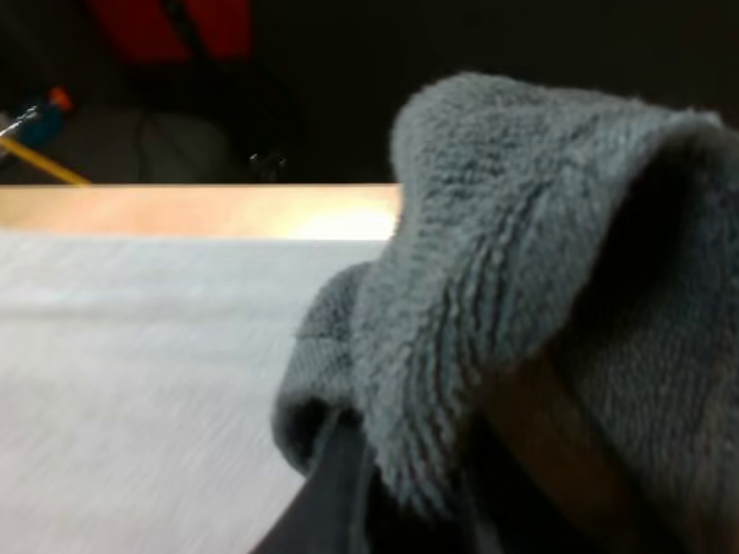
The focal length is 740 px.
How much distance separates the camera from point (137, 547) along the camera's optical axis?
0.477 metres

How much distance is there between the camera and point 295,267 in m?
0.547

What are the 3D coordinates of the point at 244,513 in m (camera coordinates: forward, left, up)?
(0.466, 0.078, -0.148)

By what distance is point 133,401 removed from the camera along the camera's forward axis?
539 millimetres

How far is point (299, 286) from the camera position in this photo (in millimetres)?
537

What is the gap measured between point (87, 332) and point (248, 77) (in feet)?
2.239

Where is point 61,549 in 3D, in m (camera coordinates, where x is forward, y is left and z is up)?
(0.493, 0.203, -0.180)

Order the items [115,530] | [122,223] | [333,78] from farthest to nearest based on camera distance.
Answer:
[333,78]
[122,223]
[115,530]

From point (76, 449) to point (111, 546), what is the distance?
83 millimetres

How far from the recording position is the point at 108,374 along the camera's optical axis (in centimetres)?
56.1

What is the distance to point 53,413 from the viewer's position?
55.8cm

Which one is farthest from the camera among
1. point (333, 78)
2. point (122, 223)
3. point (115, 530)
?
point (333, 78)

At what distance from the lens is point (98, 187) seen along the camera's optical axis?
682 millimetres

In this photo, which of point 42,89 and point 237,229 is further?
point 42,89

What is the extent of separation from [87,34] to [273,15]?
384 mm

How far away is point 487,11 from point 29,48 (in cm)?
73.4

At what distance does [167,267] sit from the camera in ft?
1.971

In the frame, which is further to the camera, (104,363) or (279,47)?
(279,47)

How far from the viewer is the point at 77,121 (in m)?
1.282

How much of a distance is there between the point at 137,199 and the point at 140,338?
0.142 m

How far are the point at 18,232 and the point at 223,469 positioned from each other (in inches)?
13.49

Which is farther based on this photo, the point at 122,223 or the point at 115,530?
the point at 122,223

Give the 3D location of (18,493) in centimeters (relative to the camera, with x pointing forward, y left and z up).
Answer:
(52.9, 24.7, -15.3)
